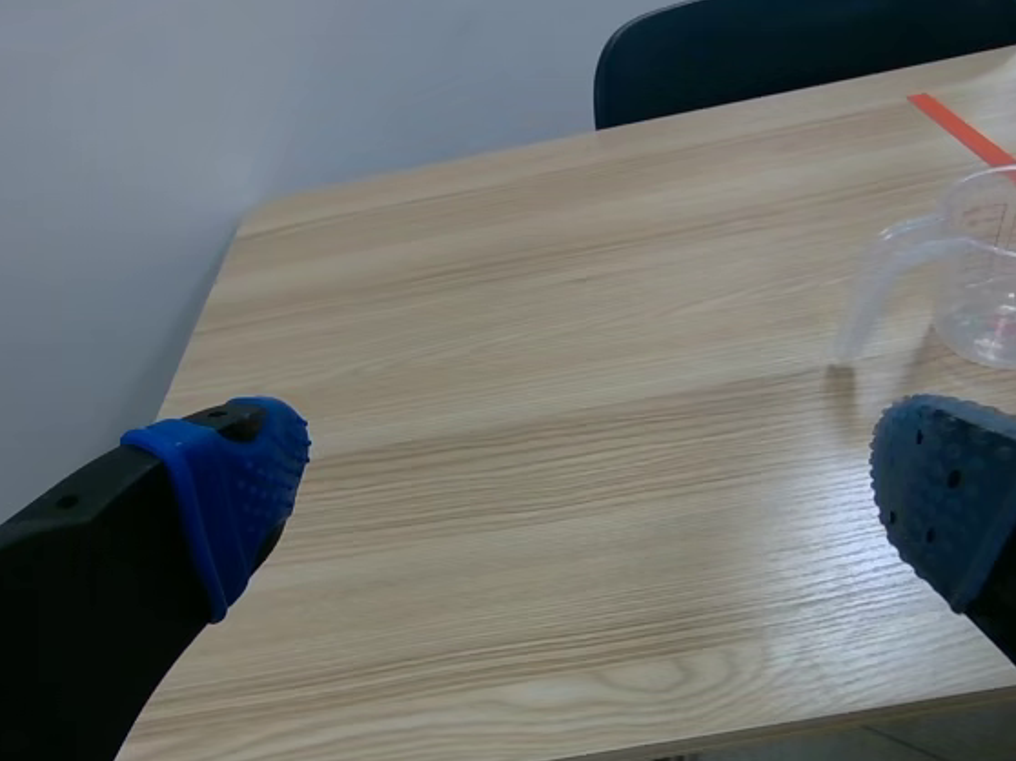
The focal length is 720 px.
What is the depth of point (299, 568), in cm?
38.7
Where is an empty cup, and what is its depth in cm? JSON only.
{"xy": [1013, 266], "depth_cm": 34.8}
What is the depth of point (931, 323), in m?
0.442
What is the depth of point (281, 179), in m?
0.735
